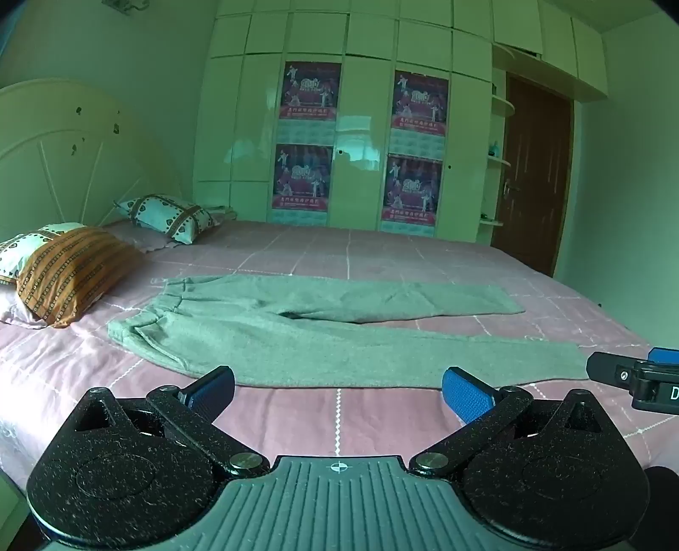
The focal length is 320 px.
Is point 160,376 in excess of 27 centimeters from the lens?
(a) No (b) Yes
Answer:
b
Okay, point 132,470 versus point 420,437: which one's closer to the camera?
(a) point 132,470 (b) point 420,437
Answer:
a
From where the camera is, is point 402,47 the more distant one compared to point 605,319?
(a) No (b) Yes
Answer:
b
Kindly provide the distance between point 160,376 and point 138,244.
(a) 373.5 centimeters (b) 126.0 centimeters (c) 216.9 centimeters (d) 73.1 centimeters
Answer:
d
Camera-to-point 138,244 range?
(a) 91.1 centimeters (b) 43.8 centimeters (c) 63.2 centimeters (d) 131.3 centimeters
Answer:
a
